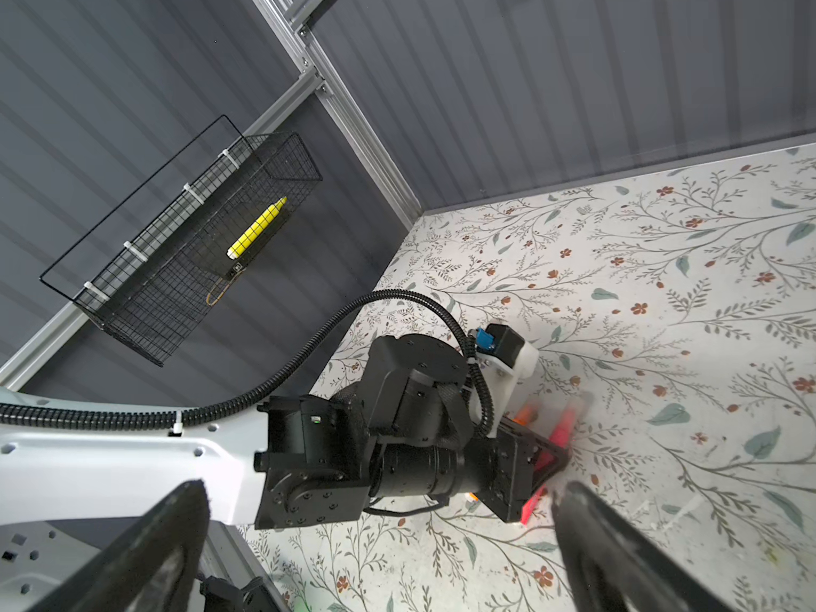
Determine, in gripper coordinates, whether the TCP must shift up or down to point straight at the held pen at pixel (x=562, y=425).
Move the gripper down.
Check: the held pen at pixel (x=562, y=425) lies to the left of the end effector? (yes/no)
no
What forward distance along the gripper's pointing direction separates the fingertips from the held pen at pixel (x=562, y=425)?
22.7 centimeters more.
